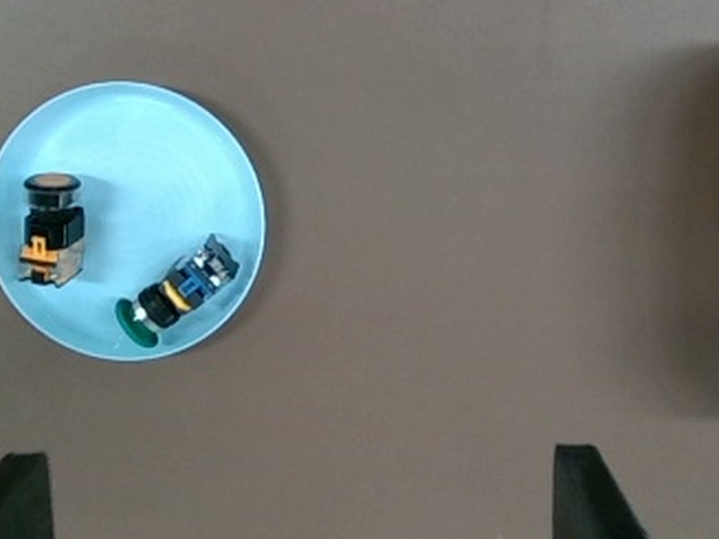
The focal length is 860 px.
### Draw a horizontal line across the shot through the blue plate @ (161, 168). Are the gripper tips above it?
no

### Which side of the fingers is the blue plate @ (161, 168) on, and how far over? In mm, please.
123 left

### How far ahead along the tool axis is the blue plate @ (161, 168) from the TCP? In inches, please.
15.9

